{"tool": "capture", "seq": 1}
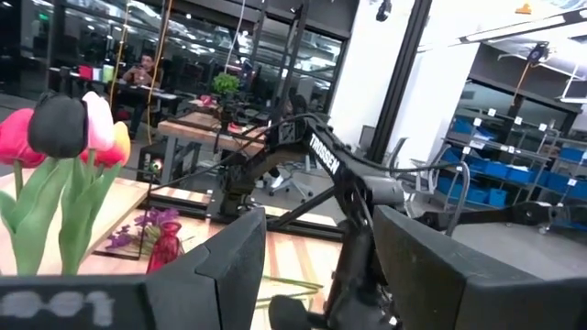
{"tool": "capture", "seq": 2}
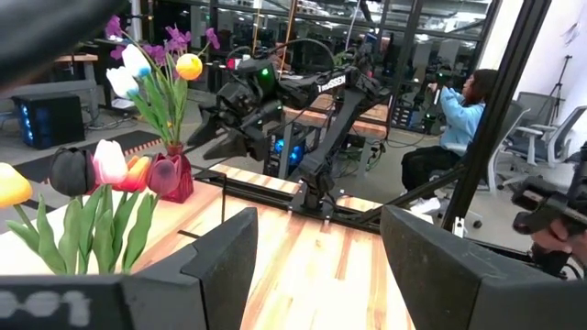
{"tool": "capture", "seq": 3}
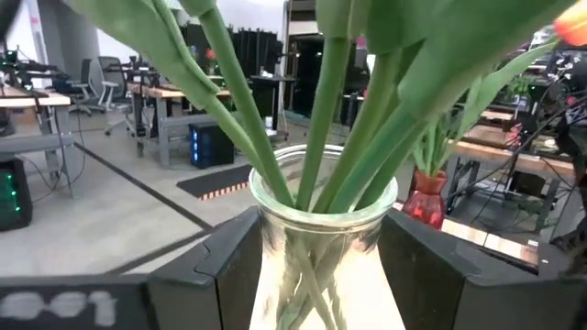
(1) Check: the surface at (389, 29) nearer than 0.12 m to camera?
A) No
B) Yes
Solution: B
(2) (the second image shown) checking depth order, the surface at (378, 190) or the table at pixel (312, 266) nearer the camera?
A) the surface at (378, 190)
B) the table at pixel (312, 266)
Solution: B
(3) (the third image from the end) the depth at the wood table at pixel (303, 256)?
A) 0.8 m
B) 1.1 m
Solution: A
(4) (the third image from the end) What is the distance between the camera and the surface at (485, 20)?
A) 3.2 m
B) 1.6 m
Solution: A
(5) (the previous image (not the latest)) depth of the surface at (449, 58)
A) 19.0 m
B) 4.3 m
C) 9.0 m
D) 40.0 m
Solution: B
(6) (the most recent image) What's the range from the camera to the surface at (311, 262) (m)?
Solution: 0.1 m
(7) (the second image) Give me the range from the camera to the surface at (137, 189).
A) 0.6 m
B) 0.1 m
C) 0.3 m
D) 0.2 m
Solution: C
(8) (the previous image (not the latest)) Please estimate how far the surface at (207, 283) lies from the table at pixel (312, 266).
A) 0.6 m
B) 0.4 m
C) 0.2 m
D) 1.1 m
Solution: A
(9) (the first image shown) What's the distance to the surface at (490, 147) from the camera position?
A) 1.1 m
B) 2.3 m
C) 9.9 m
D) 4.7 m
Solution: D
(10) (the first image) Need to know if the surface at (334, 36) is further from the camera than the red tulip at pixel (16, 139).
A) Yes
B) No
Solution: A
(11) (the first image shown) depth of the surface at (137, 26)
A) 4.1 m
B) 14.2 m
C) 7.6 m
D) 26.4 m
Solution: A
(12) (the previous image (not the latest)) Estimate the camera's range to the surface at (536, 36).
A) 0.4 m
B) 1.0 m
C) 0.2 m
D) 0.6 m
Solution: D
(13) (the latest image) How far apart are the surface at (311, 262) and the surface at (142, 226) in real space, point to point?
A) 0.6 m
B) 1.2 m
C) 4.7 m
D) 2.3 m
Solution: D
